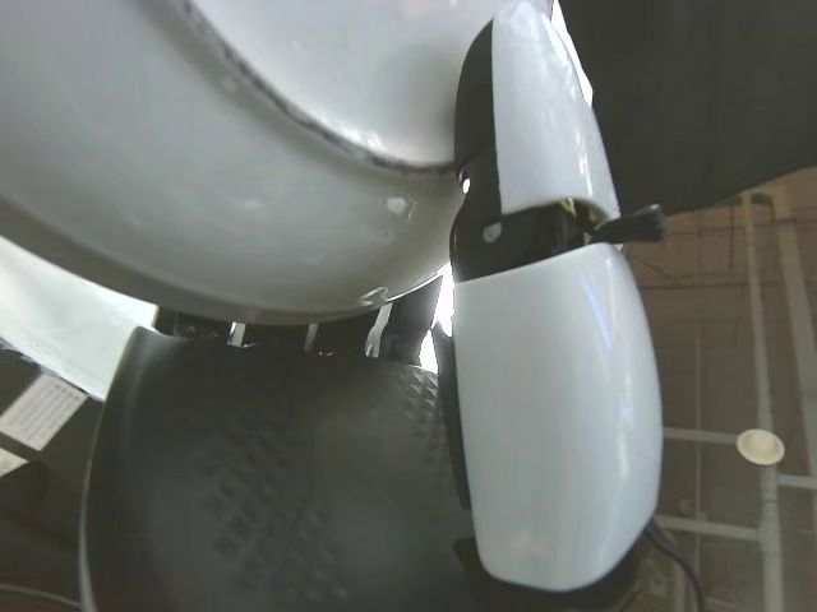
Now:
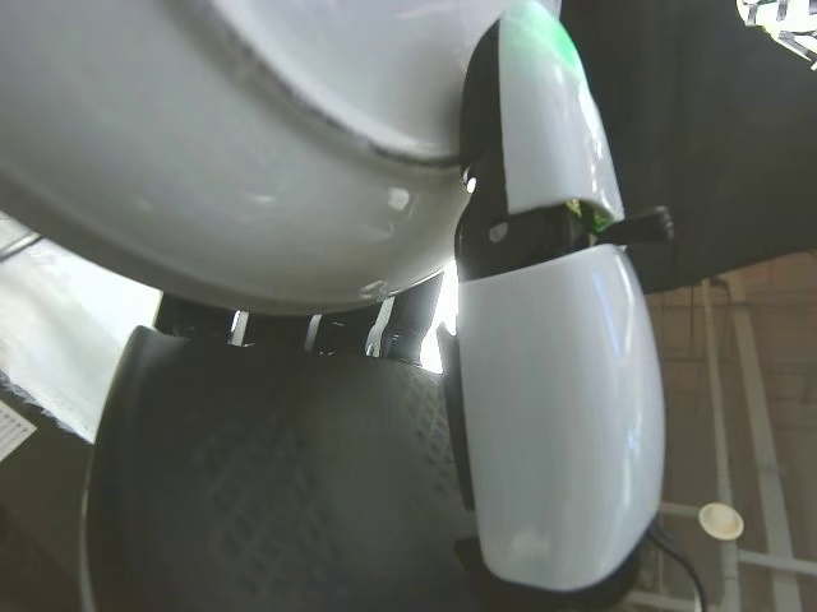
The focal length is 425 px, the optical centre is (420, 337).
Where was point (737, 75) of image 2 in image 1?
out of view
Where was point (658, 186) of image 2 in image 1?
[688, 88]
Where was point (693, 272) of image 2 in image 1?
[730, 184]
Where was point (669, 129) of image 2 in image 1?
[700, 18]
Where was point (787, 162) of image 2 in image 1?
out of view
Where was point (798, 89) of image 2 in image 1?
out of view
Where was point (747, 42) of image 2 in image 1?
out of view
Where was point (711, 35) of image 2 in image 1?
out of view
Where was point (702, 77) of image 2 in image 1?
out of view
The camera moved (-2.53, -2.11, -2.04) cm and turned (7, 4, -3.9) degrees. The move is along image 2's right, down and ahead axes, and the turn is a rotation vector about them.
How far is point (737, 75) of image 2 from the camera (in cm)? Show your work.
Match in image 1: out of view, so can't triangulate
Depth by eye ≈ 82.2 cm
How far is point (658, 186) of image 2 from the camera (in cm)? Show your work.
Match in image 1: (688, 88)
Lens distortion: too large to triangulate
Depth by eye ≈ 97.5 cm
